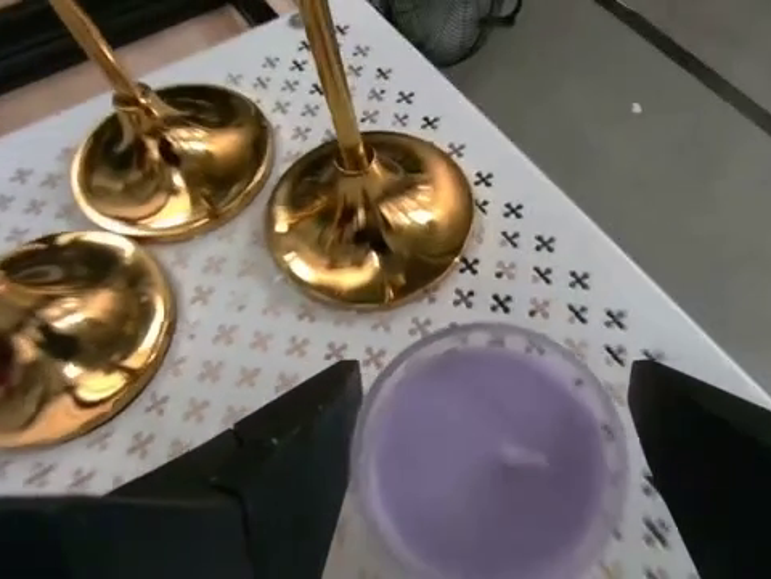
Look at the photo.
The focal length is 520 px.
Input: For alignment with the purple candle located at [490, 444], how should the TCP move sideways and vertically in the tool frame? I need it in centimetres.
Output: 0.3 cm to the left / 1.0 cm down
